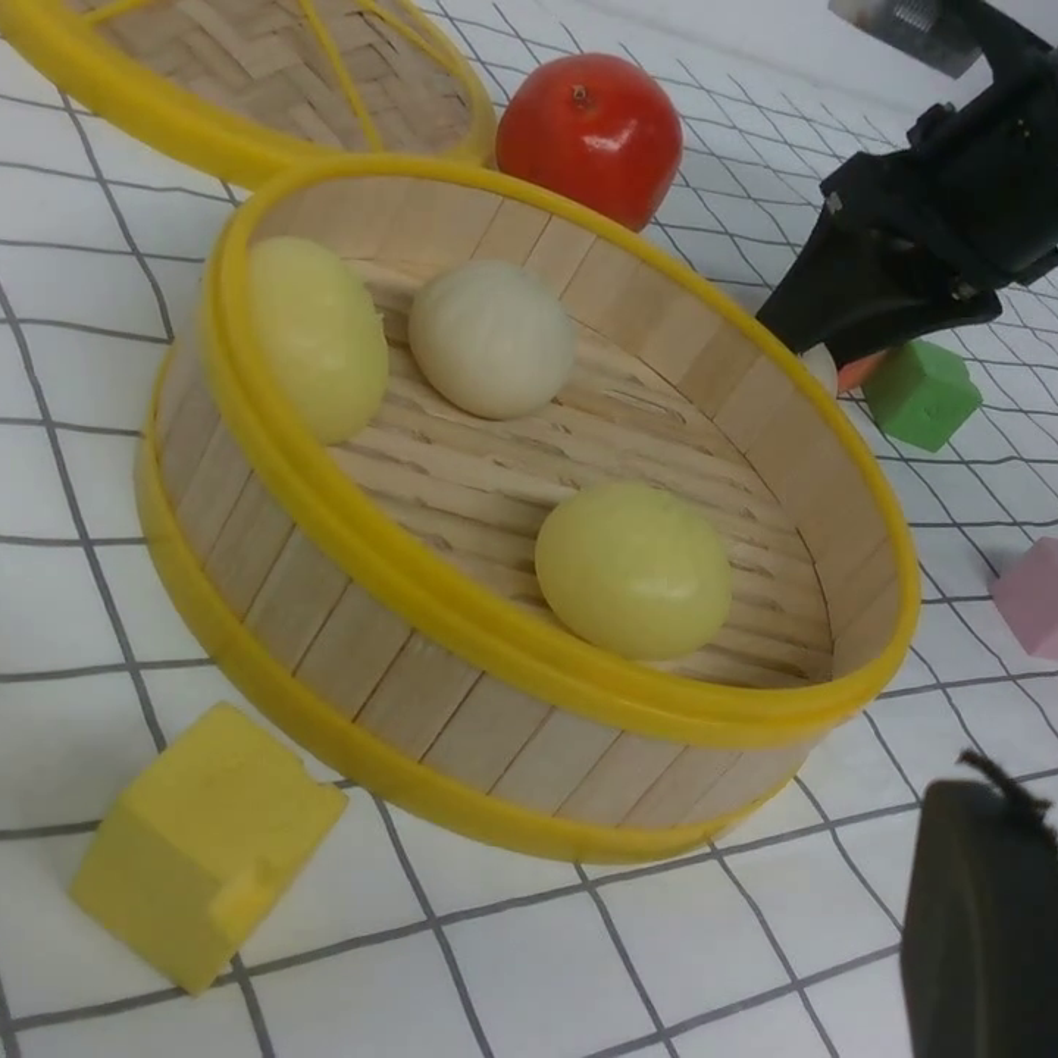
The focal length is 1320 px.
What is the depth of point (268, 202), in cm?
35.0
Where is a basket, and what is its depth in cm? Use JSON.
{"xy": [341, 553], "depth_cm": 28.7}
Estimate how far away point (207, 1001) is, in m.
0.26
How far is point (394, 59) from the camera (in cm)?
53.6
